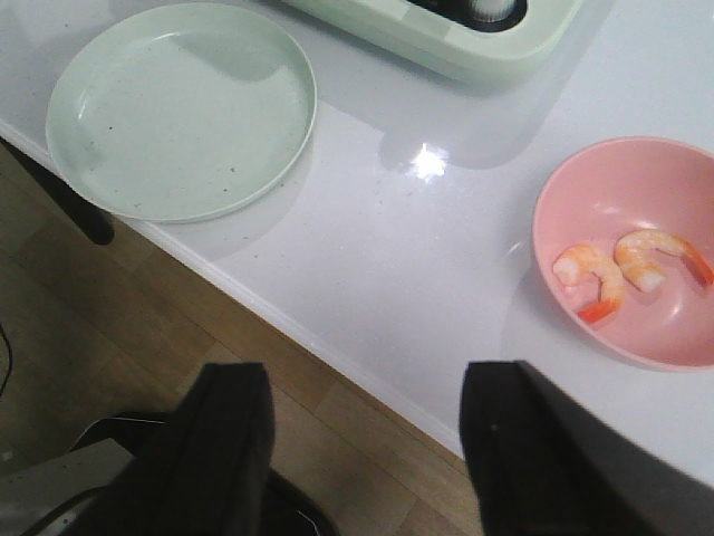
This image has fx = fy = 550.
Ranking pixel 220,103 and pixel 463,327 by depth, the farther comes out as pixel 220,103.
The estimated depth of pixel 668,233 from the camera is 34.7 cm.
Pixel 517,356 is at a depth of 33.3 cm.
